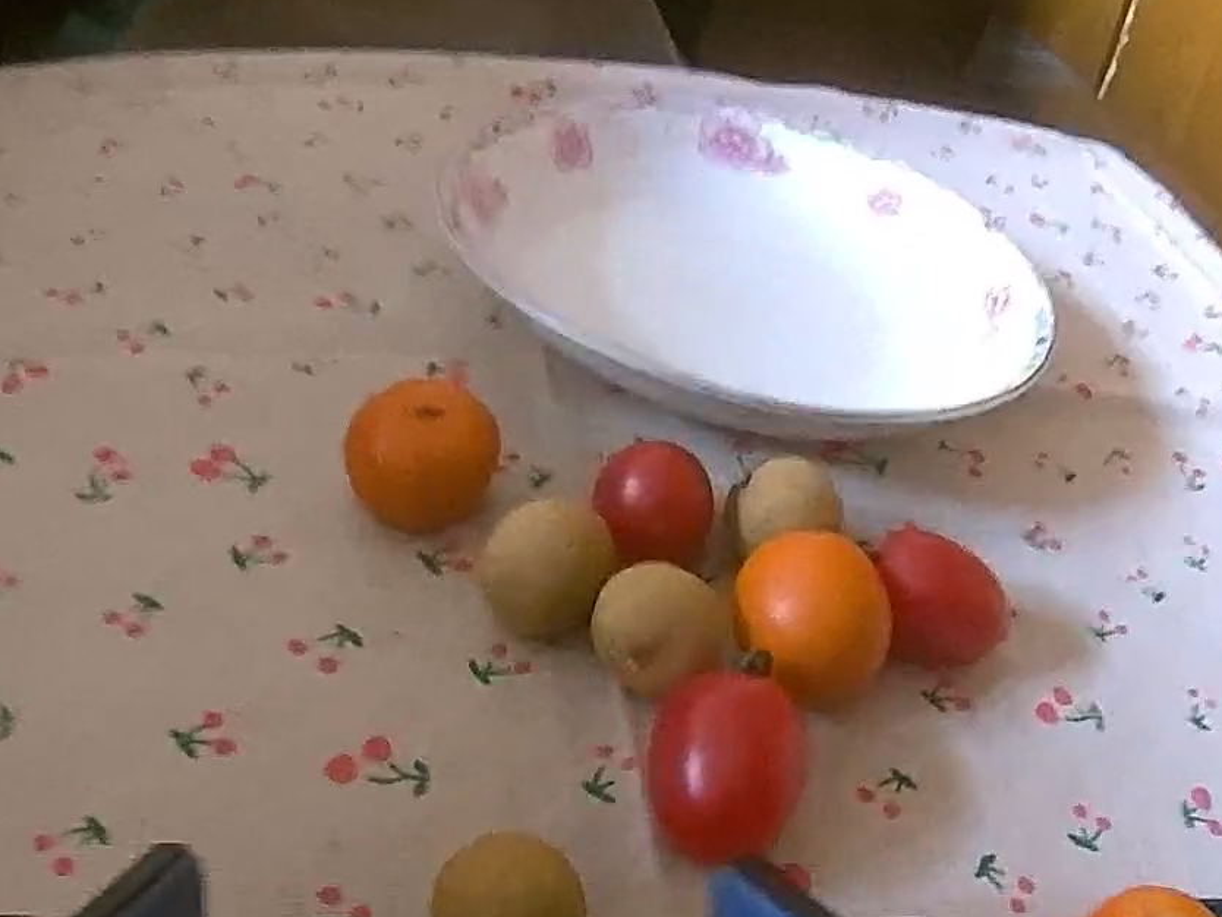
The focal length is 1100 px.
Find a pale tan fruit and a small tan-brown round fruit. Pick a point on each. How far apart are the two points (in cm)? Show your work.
Pale tan fruit: pixel (545, 566), depth ~ 21.6 cm
Small tan-brown round fruit: pixel (506, 903), depth ~ 16.8 cm
Difference across the image ~ 5.6 cm
Depth difference = 21.6 - 16.8 = 4.8 cm
Total distance = sqrt(difference across the image**2 + depth difference**2) = sqrt(5.6**2 + 4.8**2) = 7.4 cm
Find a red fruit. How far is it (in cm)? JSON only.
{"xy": [953, 613], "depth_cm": 21.9}
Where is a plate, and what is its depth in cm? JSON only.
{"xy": [765, 276], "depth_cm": 32.8}
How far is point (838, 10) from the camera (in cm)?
128.7
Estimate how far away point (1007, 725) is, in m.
0.225
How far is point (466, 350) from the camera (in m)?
0.294
